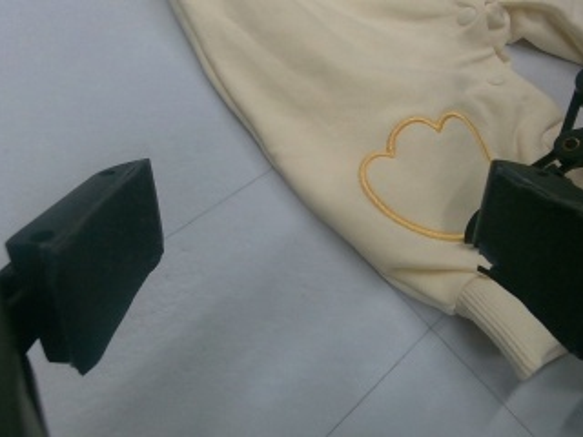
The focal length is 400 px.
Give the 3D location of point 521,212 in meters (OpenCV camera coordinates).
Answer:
(0.048, -0.001, 0.082)

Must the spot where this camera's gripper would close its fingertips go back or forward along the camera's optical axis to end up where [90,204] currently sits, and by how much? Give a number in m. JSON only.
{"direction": "back", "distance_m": 0.033}

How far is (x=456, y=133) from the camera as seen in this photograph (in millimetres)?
176

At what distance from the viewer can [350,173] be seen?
0.165m

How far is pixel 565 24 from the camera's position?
213mm

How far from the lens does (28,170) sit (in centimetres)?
16.6

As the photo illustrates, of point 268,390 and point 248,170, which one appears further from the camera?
point 248,170

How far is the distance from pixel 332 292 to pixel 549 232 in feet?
0.294

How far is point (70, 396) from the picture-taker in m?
0.130

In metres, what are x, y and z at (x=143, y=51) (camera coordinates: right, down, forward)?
(-0.077, -0.086, 0.204)

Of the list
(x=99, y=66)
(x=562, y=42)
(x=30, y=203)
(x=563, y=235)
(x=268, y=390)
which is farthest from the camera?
(x=562, y=42)

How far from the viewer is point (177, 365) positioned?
0.451ft

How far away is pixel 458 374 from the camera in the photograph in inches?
5.72

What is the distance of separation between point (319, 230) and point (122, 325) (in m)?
0.084

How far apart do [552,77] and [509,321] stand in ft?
0.529

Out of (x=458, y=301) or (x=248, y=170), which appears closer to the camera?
(x=458, y=301)

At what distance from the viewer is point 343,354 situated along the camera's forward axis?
145mm

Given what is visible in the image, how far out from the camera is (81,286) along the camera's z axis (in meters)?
0.070

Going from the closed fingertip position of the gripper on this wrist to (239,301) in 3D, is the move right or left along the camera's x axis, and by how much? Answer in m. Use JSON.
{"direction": "left", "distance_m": 0.024}

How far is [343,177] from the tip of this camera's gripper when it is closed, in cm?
6.0

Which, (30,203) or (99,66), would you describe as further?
(99,66)

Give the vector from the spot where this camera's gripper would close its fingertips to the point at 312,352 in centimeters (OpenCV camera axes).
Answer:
(0.3, 5.3, 3.6)

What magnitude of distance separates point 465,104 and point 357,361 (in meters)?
0.125

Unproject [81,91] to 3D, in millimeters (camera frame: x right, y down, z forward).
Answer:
(-100, -60, 188)

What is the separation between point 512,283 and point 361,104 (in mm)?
112

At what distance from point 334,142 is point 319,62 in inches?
1.51

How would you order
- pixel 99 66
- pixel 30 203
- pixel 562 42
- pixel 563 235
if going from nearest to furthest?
pixel 563 235 < pixel 30 203 < pixel 99 66 < pixel 562 42
